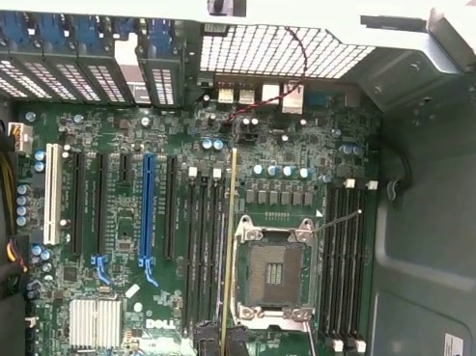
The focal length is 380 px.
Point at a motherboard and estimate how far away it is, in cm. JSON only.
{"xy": [132, 214], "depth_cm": 34.0}
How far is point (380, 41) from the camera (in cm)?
20.7
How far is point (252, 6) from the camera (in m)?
0.187
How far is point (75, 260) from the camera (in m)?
0.341
